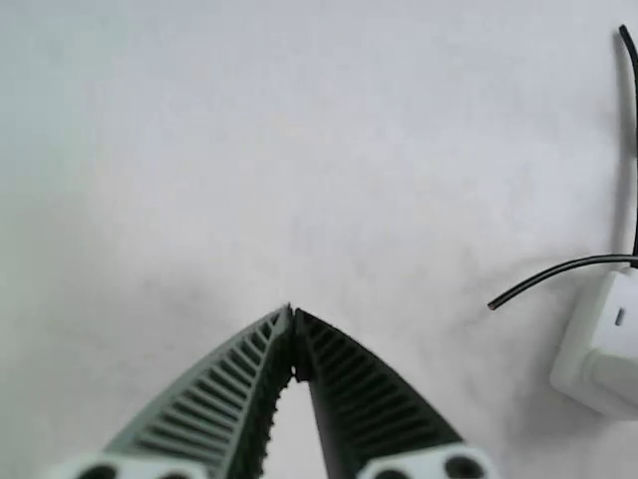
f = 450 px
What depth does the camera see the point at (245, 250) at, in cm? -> That's 17.9 cm.
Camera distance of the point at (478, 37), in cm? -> Close to 19.6 cm.
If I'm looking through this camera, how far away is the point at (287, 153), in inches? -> It's roughly 7.4 in from the lens.
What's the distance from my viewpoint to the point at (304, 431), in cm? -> 16.1 cm or so.
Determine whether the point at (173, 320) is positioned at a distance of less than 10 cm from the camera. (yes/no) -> no
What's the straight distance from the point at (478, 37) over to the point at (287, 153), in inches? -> I get 3.8 in.
